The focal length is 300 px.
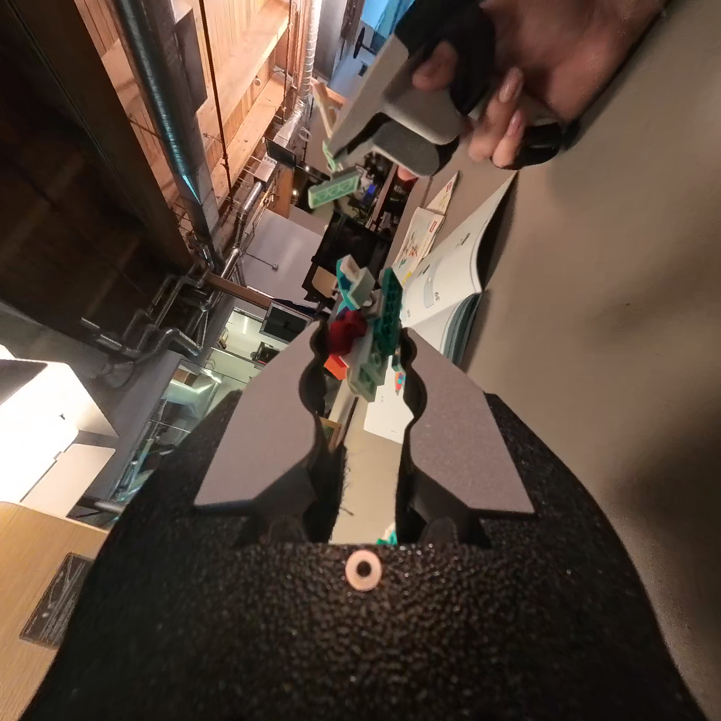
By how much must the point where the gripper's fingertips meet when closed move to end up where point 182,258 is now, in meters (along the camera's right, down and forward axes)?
(-2.630, -1.495, 4.313)

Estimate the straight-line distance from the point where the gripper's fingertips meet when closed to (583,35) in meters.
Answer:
0.21

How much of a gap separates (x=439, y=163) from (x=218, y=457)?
0.764 ft

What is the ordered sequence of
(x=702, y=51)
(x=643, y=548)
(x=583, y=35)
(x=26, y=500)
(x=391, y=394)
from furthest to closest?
1. (x=26, y=500)
2. (x=391, y=394)
3. (x=583, y=35)
4. (x=702, y=51)
5. (x=643, y=548)

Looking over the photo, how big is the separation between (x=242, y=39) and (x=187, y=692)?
22.620ft

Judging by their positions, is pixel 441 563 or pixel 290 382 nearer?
pixel 441 563

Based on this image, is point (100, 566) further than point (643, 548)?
No

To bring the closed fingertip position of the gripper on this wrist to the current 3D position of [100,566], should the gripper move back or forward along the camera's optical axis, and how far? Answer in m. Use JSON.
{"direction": "back", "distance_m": 0.099}

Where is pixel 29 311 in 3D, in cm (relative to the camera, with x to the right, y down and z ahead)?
(-334.3, -49.8, 305.1)

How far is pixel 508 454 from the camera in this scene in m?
0.07

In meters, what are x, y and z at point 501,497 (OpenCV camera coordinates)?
(0.030, 0.029, 0.065)

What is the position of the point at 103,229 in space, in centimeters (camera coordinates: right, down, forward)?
(-302.4, -154.2, 355.3)

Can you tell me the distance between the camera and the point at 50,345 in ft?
8.85

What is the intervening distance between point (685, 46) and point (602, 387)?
176 millimetres

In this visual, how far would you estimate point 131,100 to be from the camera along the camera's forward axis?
9.237ft

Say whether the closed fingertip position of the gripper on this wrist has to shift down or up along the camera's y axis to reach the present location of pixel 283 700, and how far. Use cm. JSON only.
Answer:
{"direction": "down", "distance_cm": 5.8}

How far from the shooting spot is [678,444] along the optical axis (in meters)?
0.09

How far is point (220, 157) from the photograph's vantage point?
494.7 cm

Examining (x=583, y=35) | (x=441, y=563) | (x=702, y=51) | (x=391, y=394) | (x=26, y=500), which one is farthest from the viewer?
(x=26, y=500)

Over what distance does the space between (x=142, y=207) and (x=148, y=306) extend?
1631 mm

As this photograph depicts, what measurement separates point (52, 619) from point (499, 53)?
0.58m

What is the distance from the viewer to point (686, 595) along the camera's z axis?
0.08 metres

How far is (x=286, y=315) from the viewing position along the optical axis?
2164mm

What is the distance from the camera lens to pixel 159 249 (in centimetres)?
432.6

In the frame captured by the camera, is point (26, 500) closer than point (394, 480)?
No

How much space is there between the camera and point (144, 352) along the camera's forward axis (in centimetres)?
439.1

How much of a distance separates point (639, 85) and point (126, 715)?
29.4 cm
